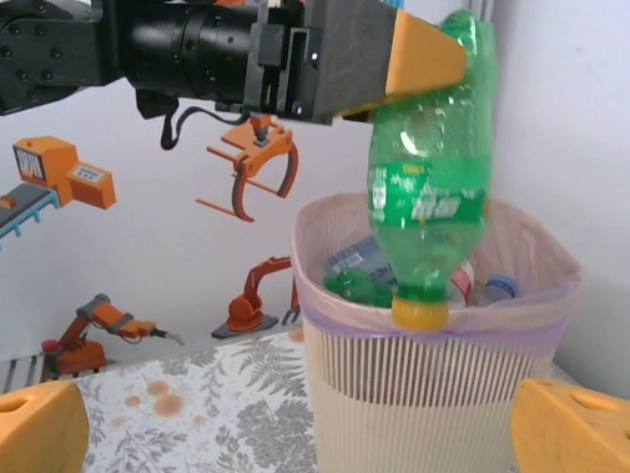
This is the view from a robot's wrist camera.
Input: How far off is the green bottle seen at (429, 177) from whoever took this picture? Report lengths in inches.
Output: about 9.6 in
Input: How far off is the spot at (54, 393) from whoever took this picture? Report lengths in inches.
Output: about 3.3 in
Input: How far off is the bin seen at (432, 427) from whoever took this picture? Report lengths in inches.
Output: about 17.0 in
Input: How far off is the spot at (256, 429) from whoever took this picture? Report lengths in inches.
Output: about 25.4 in
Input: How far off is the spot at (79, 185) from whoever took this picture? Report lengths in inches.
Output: about 26.9 in
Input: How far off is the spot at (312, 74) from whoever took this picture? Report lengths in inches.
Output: about 8.8 in
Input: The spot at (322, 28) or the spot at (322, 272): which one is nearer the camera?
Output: the spot at (322, 28)
